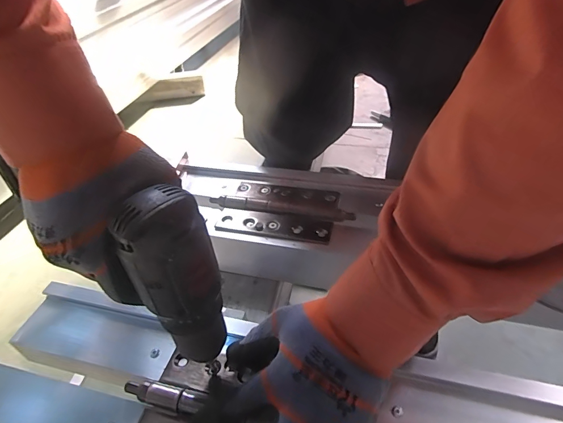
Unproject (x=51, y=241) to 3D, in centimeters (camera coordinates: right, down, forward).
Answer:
(-14.5, 1.9, 23.1)

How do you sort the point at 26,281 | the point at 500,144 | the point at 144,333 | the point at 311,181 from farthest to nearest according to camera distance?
1. the point at 26,281
2. the point at 311,181
3. the point at 144,333
4. the point at 500,144

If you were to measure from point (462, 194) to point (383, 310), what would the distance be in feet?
0.345

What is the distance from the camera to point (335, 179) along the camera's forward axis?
0.516m

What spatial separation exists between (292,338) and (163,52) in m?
2.436

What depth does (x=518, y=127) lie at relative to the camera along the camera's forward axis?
0.492 feet

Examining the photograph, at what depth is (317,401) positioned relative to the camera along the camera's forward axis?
0.842ft

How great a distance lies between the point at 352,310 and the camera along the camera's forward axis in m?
0.265

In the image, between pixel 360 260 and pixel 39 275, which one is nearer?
pixel 360 260

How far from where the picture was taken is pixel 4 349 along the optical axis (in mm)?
1061

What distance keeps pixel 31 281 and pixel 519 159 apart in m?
1.433

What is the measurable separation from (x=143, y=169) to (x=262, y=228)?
24.4 cm

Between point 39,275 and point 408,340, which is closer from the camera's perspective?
point 408,340

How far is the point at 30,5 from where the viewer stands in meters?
0.197

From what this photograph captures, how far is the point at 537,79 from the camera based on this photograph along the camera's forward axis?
0.139 metres

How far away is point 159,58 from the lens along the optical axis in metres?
2.292

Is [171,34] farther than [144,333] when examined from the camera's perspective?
Yes

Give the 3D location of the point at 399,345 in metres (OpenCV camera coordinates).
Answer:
(0.084, 0.096, 0.261)

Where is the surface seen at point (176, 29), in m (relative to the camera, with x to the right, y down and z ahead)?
(-0.687, -1.193, 2.403)

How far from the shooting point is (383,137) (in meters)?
1.711

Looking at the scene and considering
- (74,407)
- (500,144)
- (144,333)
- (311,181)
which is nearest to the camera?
(500,144)

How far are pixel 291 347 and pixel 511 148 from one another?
201 mm

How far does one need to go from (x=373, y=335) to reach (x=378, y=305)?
2.7 cm
